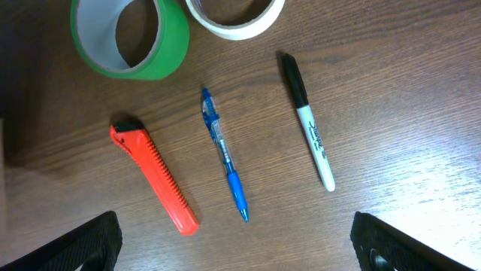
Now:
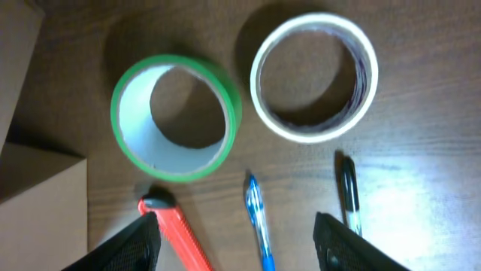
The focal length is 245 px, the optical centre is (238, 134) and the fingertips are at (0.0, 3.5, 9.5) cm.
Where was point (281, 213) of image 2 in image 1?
[239, 125]
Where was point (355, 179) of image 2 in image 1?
[300, 75]
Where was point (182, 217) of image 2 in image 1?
[149, 141]
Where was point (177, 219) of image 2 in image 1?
[143, 140]
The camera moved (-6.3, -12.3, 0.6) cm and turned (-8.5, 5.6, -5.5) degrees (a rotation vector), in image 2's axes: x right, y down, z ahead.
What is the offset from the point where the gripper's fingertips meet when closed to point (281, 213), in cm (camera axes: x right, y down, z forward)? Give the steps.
Same point in image 1: (239, 125)
Lens distortion: small
Without the rotation = (239, 125) rotated by (8.5, -5.6, 5.5) degrees = (217, 87)
Parallax in y = 87 - 213 = -126 px
Pixels from centre = 87 - 134 = -47 px
Depth = (focal length · move down - pixels from centre · move ahead) / parallax = (245 · (-12.3) - (-47) · 0.6) / (-126) = (-3013.5 - (-28.2)) / (-126) = -2985.3 / (-126) = 23.7 cm
Right of the camera = (x - centre x) · depth / focal length = (281 - 238) · 23.7 / 245 = 4.2 cm
Down from the camera = (y - centre y) · depth / focal length = (213 - 134) · 23.7 / 245 = 7.6 cm
From the fingertips = (right, down, depth) - fingertips = (4.2, 7.6, 23.7) - (0.0, 3.5, 9.5) = (4.2, 4.1, 14.2) cm
Would the fingertips close on that exact spot? no
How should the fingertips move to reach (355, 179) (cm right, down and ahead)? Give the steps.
Same point in image 1: (300, 75)
Lens distortion: small
Without the rotation = (300, 75) rotated by (8.5, -5.6, 5.5) degrees = (285, 42)
Parallax in y = 42 - 179 = -137 px
Pixels from centre = 42 - 134 = -92 px
Depth = (focal length · move down - pixels from centre · move ahead) / parallax = (245 · (-12.3) - (-92) · 0.6) / (-137) = (-3013.5 - (-55.2)) / (-137) = -2958.3 / (-137) = 21.6 cm
Right of the camera = (x - centre x) · depth / focal length = (355 - 238) · 21.6 / 245 = 10.3 cm
Down from the camera = (y - centre y) · depth / focal length = (179 - 134) · 21.6 / 245 = 4.0 cm
From the fingertips = (right, down, depth) - fingertips = (10.3, 4.0, 21.6) - (0.0, 3.5, 9.5) = (10.3, 0.5, 12.1) cm
Would the fingertips close on that exact spot? no
